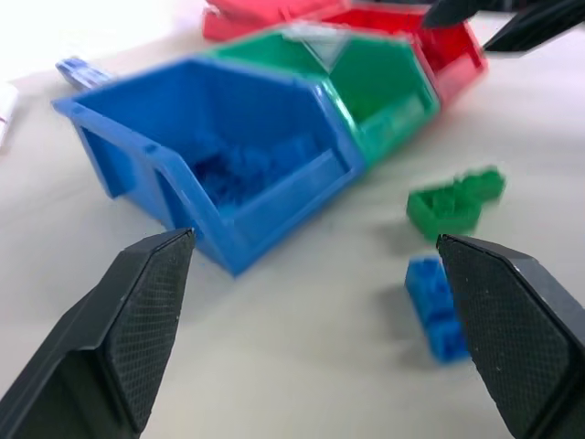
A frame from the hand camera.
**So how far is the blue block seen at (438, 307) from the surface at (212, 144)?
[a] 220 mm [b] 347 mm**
a

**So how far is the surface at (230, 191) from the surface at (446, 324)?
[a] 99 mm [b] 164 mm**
b

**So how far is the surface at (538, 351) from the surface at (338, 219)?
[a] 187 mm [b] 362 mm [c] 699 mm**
a

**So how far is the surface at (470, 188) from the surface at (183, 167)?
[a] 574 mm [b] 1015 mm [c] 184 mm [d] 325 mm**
c

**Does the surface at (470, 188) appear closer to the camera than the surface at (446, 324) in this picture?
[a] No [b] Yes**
a

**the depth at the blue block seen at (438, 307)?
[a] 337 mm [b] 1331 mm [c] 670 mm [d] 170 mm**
d

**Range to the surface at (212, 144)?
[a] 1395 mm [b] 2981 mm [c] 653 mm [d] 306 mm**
d

